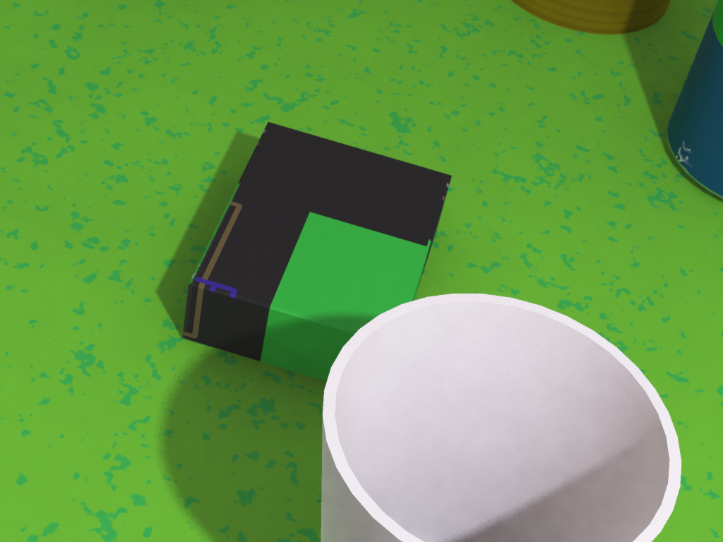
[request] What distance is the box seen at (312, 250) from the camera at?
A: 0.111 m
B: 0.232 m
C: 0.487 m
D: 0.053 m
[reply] C
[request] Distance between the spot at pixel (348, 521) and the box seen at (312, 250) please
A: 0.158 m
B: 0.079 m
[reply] A
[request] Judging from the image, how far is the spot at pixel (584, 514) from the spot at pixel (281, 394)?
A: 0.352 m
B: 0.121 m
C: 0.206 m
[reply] B
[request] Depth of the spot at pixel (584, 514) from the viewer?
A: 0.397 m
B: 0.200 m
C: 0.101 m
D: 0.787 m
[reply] A
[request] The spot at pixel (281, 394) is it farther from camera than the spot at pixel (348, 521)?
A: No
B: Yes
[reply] B
